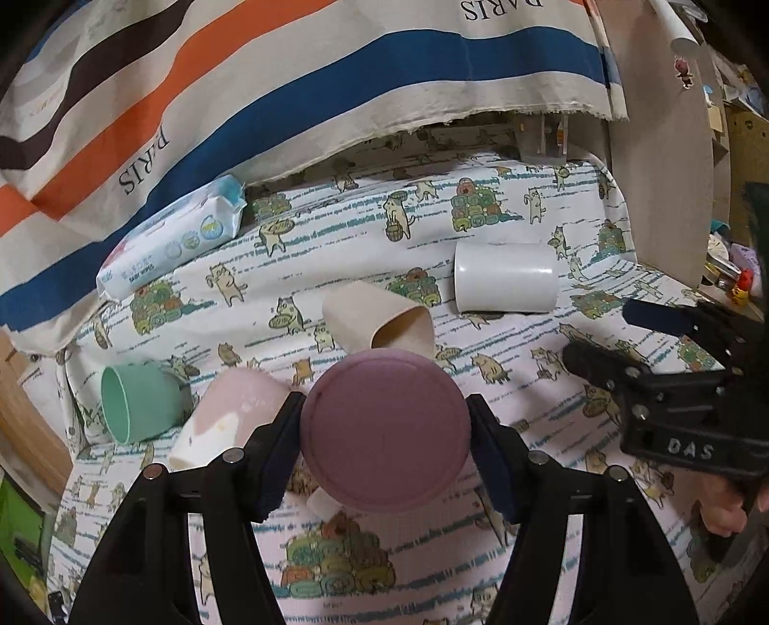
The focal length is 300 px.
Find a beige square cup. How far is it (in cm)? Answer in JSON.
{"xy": [364, 315], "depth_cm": 25.6}
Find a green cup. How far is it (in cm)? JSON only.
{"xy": [140, 395], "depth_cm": 22.6}
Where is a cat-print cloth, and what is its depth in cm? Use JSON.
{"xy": [383, 216], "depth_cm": 29.6}
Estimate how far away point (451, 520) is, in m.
0.152
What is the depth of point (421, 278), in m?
0.348
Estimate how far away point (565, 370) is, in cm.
22.7
